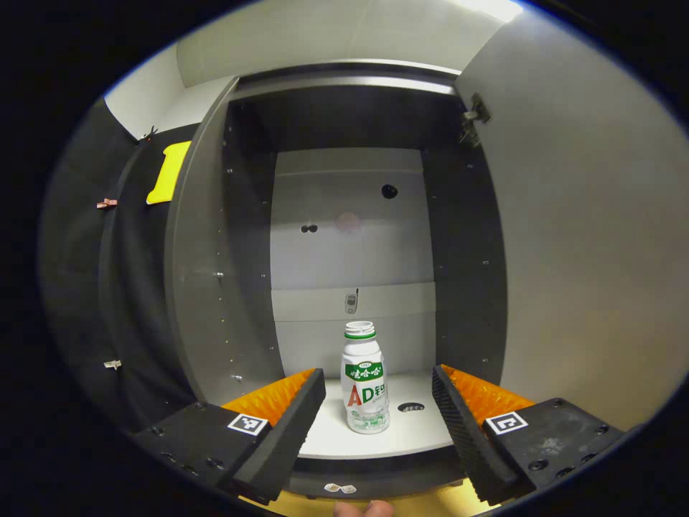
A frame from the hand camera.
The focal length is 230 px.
Distance of the spot at pixel (522,380) from the lens? A rough figure will do. Reply in plain English. Answer: Maybe 6in.
From the spot at pixel (249,283), how far is the spot at pixel (311,342)? A rough figure will do. Reply in plain English. Answer: About 8in apart.
Guess how far the spot at pixel (517,260) is from the lens. A rough figure will do. Reply in plain English. Answer: 8in from the camera.
Based on this photo, what's the distance between the spot at pixel (440,373) and the spot at pixel (517,260)? A rough figure will do. Reply in plain English. Answer: Roughly 7in.
How far from the camera would you say the spot at pixel (249,283) is? A rough figure will do. Reply in plain English. Answer: Estimated at 15in.
Tell me the distance between the spot at pixel (361,146) and the spot at pixel (522,380). A rough figure will do. Reply in plain English. Answer: About 24in.
